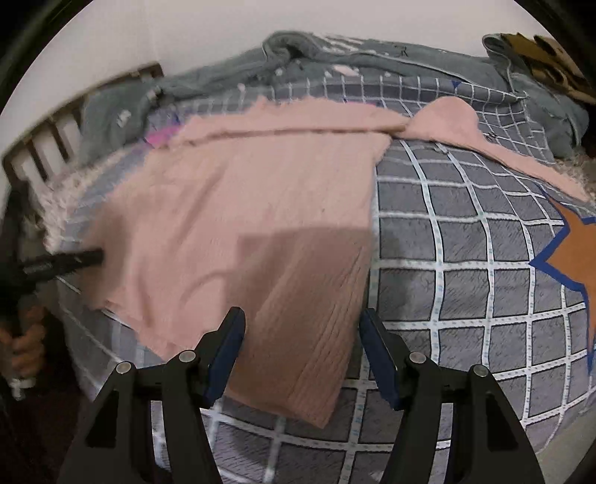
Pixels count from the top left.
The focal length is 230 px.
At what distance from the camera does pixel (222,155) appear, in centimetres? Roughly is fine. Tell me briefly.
From the lens, pixel (222,155) is about 23 centimeters away.
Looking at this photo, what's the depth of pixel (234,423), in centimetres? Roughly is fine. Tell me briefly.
Looking through the camera, pixel (234,423) is about 11 centimeters away.
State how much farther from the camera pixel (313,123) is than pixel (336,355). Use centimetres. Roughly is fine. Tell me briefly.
The range offset of pixel (313,123) beyond pixel (336,355) is 16 centimeters.
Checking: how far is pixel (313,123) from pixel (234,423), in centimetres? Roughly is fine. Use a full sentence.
The actual distance between pixel (313,123) and pixel (234,423) is close to 32 centimeters.
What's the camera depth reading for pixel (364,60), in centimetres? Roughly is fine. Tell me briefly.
The camera sees pixel (364,60) at a depth of 39 centimeters.
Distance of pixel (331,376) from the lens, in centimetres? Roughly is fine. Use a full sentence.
From the look of it, pixel (331,376) is 10 centimeters from the camera.
